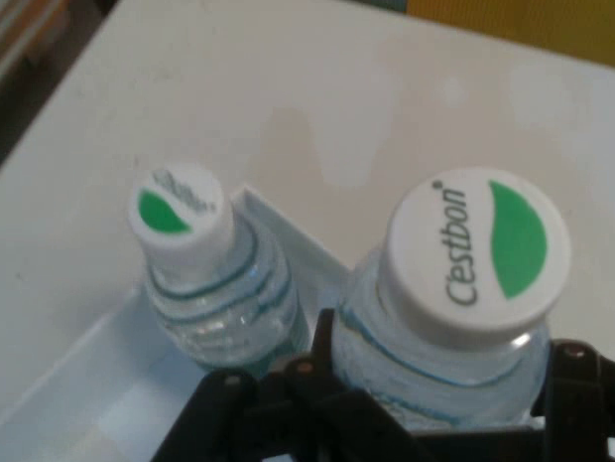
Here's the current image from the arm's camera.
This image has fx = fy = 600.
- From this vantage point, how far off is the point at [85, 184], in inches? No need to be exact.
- 17 inches
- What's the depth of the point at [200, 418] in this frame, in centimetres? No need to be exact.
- 12 centimetres
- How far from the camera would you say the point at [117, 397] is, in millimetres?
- 355 millimetres
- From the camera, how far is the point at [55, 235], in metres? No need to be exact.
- 0.42 metres
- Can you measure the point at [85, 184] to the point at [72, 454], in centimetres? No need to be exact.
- 18 centimetres
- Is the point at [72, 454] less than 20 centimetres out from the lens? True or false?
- false
